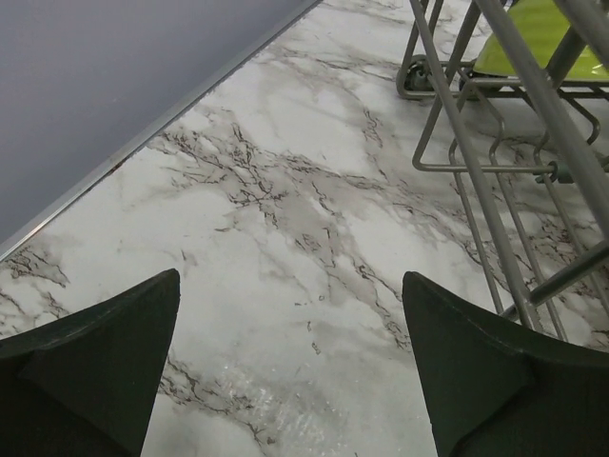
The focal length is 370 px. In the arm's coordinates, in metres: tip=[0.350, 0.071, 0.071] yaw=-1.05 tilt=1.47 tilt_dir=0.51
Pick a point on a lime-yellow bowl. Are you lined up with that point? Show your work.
Lime-yellow bowl: pixel (540, 21)
Going straight down, the gripper lands at: (287, 332)
Error right in the image: about 0.126 m
Error up in the image: about 0.132 m
Image right, in the arm's axes = (cos(yaw), sin(yaw)) = (cos(-1.05), sin(-1.05)) = (0.498, -0.867)
Image up, in the arm's axes = (-sin(yaw), cos(yaw)) = (0.867, 0.498)
Move = error right * image right + error up * image up = 0.126 * (0.498, -0.867) + 0.132 * (0.867, 0.498) = (0.177, -0.044) m
Target = tip + move = (0.350, 0.071) + (0.177, -0.044) = (0.527, 0.027) m
Distance to move = sqrt(0.177^2 + (-0.044)^2) = 0.182 m
Lined up (within 0.02 m)? 0.182 >= 0.02, so no
